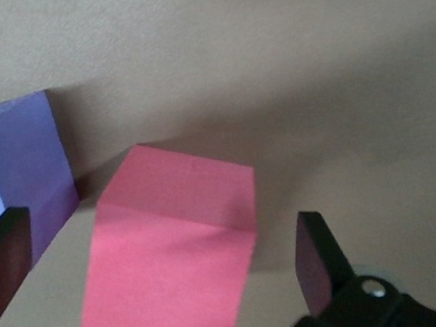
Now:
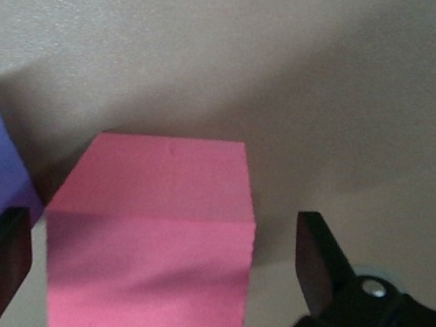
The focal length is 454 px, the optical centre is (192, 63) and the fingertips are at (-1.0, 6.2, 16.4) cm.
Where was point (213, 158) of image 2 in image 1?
[227, 177]
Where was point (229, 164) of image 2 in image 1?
[239, 183]
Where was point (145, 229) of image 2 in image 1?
[169, 228]
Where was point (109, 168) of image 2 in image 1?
[142, 176]
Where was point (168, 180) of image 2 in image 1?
[190, 191]
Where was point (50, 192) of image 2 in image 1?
[92, 190]
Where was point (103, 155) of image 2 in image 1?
[137, 165]
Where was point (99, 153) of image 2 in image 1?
[134, 163]
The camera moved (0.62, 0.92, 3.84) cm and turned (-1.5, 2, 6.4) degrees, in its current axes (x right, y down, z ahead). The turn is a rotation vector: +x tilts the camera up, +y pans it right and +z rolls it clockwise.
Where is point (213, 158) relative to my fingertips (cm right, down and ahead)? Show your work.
In image 1: (227, 177)
Lens distortion: small
With the camera's turn undone = (227, 177) rotated by (1.5, -2, -6.4) degrees = (223, 161)
Parallax in x = 223 - 213 = 10 px
Pixels from centre = 223 - 192 = 31 px
Depth = (focal length · move right - pixels from centre · move ahead) / parallax = (454 · 0.62 - 31 · 3.84) / 10 = (281.48 - 119.04) / 10 = 162.44 / 10 = 16.2 cm
Right of the camera = (x - centre x) · depth / focal length = (213 - 192) · 16.2 / 454 = 0.7 cm
Down from the camera = (y - centre y) · depth / focal length = (158 - 63) · 16.2 / 454 = 3.4 cm
From the fingertips = (right, down, depth) - fingertips = (0.7, 3.4, 16.2) - (-1.0, 6.2, 16.4) = (1.7, -2.8, -0.2) cm
Would closing now pinch that exact spot? no
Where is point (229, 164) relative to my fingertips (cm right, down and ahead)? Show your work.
In image 1: (239, 183)
Lens distortion: small
With the camera's turn undone = (239, 183) rotated by (1.5, -2, -6.4) degrees = (235, 165)
Parallax in x = 235 - 229 = 6 px, too small to triangulate
Depth ≈ 16.1 cm
Right of the camera = (x - centre x) · depth / focal length = (229 - 192) · 16.1 / 454 = 1.3 cm
Down from the camera = (y - centre y) · depth / focal length = (164 - 63) · 16.1 / 454 = 3.6 cm
From the fingertips = (right, down, depth) - fingertips = (1.3, 3.6, 16.1) - (-1.0, 6.2, 16.4) = (2.3, -2.6, -0.3) cm
Would closing now pinch that exact spot? no
